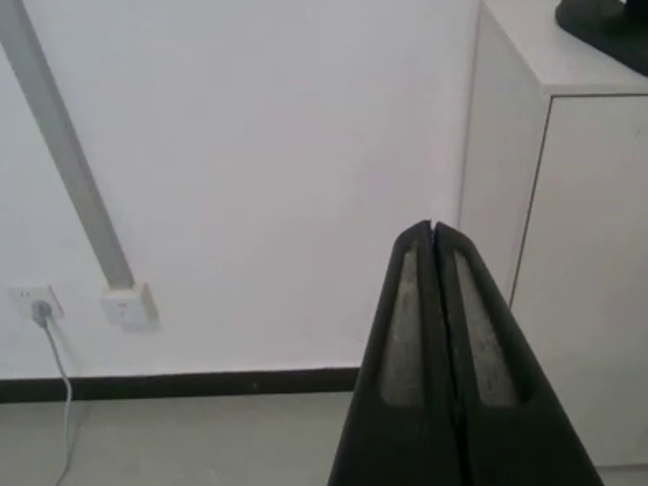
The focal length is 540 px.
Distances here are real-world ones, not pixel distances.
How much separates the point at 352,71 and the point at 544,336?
0.44 m

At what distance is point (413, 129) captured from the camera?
79.6 cm

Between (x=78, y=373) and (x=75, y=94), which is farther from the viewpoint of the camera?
(x=78, y=373)

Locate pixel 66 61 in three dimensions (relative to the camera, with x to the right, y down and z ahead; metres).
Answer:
(-0.342, -0.242, 0.768)

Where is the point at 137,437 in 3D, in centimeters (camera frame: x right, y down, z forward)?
(-37.4, 39.5, 111.2)

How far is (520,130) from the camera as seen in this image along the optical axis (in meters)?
0.52

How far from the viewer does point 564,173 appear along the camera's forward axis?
0.49m

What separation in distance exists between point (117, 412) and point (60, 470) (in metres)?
0.14

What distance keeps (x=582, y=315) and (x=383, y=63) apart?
1.408 ft

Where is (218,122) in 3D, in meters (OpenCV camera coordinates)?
(-0.151, -0.174, 0.808)

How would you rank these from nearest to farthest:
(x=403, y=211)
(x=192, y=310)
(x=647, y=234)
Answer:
(x=647, y=234), (x=403, y=211), (x=192, y=310)

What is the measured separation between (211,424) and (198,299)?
0.953 ft

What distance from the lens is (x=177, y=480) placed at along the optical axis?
1.04 m

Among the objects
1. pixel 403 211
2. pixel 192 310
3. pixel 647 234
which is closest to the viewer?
pixel 647 234

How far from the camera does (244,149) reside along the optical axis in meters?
0.83

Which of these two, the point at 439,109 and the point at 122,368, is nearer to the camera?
the point at 439,109

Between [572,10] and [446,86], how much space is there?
0.746ft

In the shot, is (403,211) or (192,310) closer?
(403,211)

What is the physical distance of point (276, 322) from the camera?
104.5 cm

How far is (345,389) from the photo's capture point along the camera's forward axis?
114.2cm

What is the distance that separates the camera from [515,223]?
0.55m

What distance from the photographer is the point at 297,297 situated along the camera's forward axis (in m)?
1.00

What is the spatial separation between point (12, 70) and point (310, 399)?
777mm
